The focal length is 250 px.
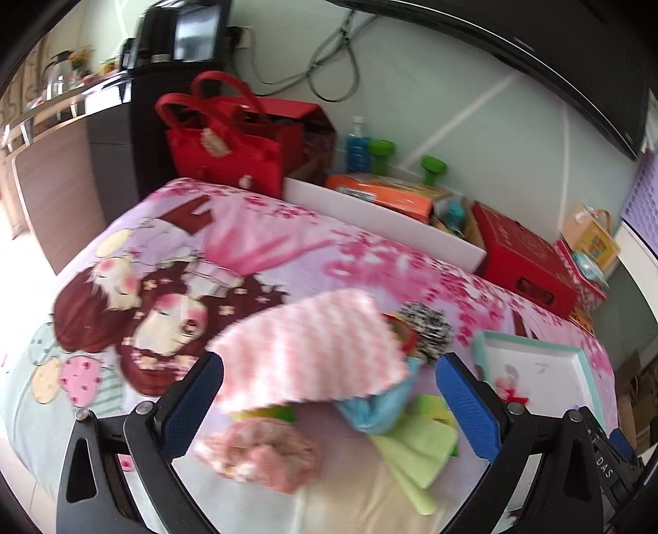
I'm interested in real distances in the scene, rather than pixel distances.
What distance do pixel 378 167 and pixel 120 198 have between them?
71.4 centimetres

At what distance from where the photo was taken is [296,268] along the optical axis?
331mm

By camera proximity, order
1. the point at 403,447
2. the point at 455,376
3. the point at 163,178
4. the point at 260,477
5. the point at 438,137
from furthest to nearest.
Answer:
the point at 438,137
the point at 163,178
the point at 403,447
the point at 260,477
the point at 455,376

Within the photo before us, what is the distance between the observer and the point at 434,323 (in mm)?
252

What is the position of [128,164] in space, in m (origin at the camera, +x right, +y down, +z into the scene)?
(-0.463, -0.276, 0.402)

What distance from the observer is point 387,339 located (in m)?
0.198

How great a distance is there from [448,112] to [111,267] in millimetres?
784

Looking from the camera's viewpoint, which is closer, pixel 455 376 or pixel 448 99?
pixel 455 376

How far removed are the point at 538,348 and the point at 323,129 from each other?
707 millimetres

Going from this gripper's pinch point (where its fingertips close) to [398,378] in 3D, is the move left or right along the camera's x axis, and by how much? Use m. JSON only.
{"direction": "right", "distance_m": 0.053}

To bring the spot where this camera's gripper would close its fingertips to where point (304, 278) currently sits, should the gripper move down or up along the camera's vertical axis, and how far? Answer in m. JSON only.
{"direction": "up", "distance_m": 0.041}

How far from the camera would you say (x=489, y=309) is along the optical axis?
0.349 metres

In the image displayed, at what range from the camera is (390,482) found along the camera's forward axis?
0.165m

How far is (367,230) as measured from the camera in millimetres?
456

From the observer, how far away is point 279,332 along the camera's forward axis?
183 mm

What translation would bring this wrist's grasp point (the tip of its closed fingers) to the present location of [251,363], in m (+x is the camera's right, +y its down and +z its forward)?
(-0.054, 0.022, 0.037)

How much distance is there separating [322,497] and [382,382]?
0.364 feet

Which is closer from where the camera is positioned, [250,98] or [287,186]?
[250,98]

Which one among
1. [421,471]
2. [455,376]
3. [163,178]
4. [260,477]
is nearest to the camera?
[455,376]

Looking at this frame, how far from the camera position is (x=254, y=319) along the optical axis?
0.645 ft

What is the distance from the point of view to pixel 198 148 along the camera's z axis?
1.394ft

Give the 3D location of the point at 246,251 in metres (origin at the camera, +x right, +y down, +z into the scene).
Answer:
(-0.111, -0.044, 0.333)

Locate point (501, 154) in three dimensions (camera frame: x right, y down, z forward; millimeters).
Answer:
(483, -357, 511)

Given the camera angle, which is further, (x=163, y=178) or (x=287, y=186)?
(x=163, y=178)

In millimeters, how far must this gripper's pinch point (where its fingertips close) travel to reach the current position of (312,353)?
45

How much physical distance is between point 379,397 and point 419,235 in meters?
0.336

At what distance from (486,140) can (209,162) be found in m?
0.699
